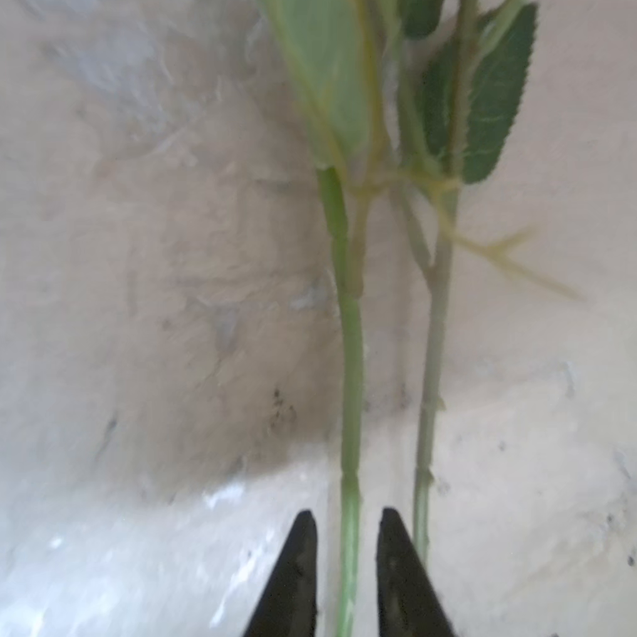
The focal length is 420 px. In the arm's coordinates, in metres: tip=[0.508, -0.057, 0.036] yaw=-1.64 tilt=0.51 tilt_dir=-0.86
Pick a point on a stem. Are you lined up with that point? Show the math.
Stem: at (328, 177)
Spot straight below the gripper: (320, 489)
Gap right in the picture ≈ 0.002 m
Gap up in the picture ≈ 0.075 m
Picture right, in the arm's axes = (cos(yaw), sin(yaw)) = (cos(-1.64), sin(-1.64)) = (-0.069, -0.998)
Picture up, in the arm's axes = (-sin(yaw), cos(yaw)) = (0.998, -0.069)
Move = gap right · picture right + gap up · picture up = 0.002 · (-0.069, -0.998) + 0.075 · (0.998, -0.069) = (0.075, -0.007) m
Goal = tip + move = (0.508, -0.057) + (0.075, -0.007) = (0.583, -0.064) m
Distance to move = √(0.075² + (-0.007)²) = 0.075 m
Lined up (within 0.02 m)? 0.075 ≥ 0.02, so no
